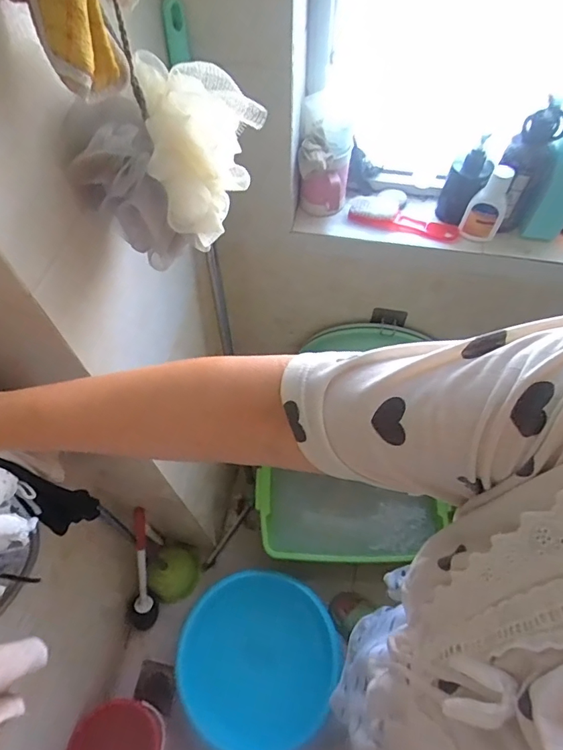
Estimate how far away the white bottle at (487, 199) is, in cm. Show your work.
Edge pixels: (507, 165), (473, 241)
Actual span across the view ≈ 13.3 cm
Apparent span = √((507 − 473)² + (241 − 165)²) = 83 px
Focal length ≈ 450 px
Depth = focal length × actual span / apparent span = 450 × 13.3 / 83 = 72.1 cm
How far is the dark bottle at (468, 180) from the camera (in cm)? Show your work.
Edge pixels: (489, 135), (437, 219)
Actual span across the view ≈ 16.7 cm
Apparent span = √((489 − 437)² + (219 − 135)²) = 99 px
Depth = focal length × actual span / apparent span = 450 × 16.7 / 99 = 75.9 cm
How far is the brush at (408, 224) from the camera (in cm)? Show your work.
Edge pixels: (349, 208), (458, 231)
Actual span across the view ≈ 19.8 cm
Apparent span = √((458 − 349)² + (231 − 208)²) = 111 px
Depth = focal length × actual span / apparent span = 450 × 19.8 / 111 = 80.3 cm
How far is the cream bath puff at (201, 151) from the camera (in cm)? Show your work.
Edge pixels: (182, 62), (207, 251)
Actual span across the view ≈ 18.1 cm
Apparent span = √((207 − 182)² + (251 − 62)²) = 191 px
Depth = focal length × actual span / apparent span = 450 × 18.1 / 191 = 42.6 cm
